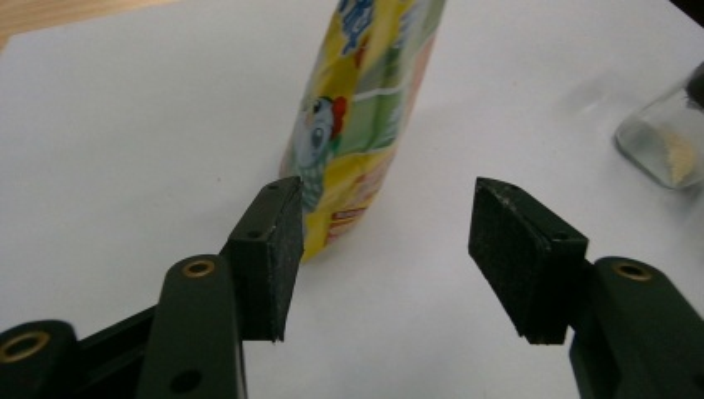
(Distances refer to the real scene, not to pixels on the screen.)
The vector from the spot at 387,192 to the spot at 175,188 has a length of 0.13 meters.
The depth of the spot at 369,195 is 0.18 meters.
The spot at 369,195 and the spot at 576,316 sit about 0.11 meters from each other.
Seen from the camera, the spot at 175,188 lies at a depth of 0.21 meters.
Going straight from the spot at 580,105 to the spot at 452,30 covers 0.14 meters.
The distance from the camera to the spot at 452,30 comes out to 0.35 meters.
